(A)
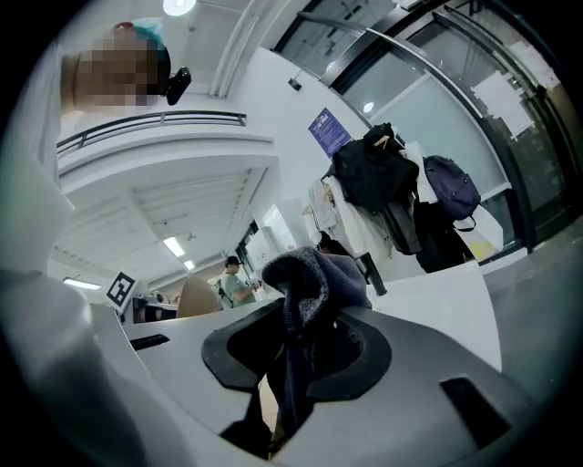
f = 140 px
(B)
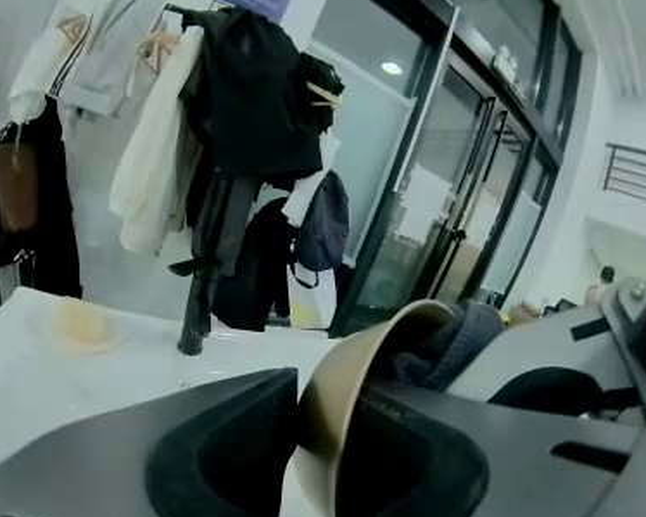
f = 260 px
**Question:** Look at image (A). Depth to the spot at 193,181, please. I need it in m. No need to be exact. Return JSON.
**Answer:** {"estimate_m": 1.7}

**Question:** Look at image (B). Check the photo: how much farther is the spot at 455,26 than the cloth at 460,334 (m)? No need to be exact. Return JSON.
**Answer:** {"estimate_m": 1.3}

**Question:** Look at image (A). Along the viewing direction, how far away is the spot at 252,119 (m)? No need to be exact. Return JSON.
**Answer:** {"estimate_m": 1.9}

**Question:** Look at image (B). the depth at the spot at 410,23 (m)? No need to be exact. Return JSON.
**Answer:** {"estimate_m": 1.4}

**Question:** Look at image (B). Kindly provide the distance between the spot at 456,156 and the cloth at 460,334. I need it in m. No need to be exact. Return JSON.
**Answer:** {"estimate_m": 2.3}

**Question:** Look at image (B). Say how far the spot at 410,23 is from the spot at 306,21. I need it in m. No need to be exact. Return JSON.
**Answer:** {"estimate_m": 1.1}

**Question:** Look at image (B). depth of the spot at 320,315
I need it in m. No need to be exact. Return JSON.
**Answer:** {"estimate_m": 1.1}

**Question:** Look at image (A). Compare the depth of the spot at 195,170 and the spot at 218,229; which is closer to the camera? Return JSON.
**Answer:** {"estimate": "spot at 195,170"}

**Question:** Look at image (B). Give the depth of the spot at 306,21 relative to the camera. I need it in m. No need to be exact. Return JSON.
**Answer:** {"estimate_m": 0.9}

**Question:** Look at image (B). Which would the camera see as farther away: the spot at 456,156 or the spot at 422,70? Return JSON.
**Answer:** {"estimate": "spot at 456,156"}

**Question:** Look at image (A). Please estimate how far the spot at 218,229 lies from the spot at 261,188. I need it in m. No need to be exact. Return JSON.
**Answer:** {"estimate_m": 2.1}

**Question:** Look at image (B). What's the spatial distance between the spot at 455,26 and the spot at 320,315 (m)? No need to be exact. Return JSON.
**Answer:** {"estimate_m": 2.2}

